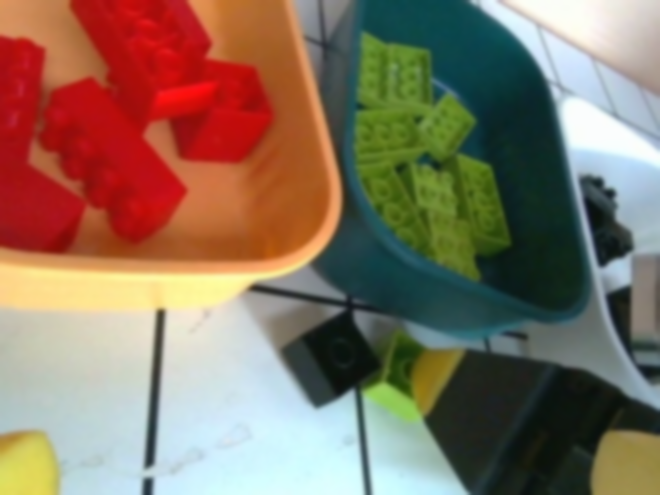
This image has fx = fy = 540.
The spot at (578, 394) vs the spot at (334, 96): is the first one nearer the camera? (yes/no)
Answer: Yes
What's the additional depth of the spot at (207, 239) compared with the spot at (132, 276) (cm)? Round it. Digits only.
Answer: 9
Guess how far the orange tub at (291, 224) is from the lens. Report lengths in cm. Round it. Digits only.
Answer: 24
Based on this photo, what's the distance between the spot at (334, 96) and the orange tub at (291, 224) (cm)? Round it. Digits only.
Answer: 8
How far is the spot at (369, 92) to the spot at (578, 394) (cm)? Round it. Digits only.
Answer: 24
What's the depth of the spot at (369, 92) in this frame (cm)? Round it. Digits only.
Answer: 37
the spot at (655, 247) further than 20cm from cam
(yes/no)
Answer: Yes
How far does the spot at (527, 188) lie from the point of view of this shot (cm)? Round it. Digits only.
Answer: 37
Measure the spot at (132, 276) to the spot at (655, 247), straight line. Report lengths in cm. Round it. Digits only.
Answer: 44
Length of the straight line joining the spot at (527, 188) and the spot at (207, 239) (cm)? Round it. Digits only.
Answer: 22
